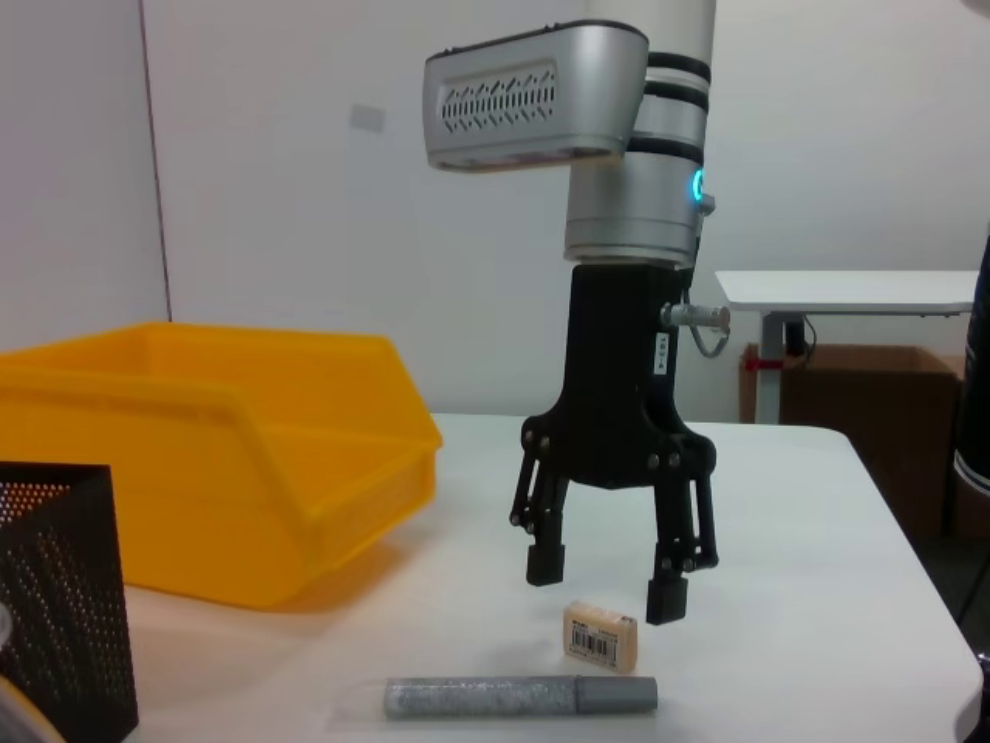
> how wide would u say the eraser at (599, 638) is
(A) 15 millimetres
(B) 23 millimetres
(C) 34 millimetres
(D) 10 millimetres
C
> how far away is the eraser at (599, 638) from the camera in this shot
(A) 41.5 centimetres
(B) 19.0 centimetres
A
